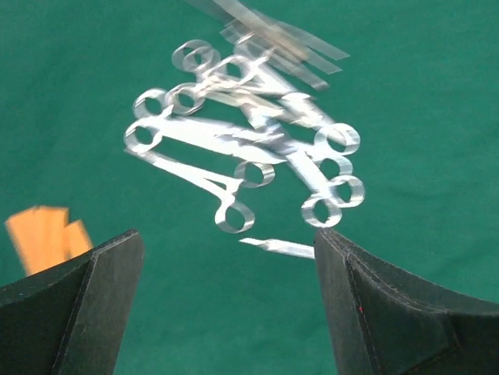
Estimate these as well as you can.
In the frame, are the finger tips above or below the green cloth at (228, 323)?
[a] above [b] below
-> a
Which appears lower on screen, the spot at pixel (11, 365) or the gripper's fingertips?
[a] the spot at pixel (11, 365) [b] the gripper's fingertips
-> a
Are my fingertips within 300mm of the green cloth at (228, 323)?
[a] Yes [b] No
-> a
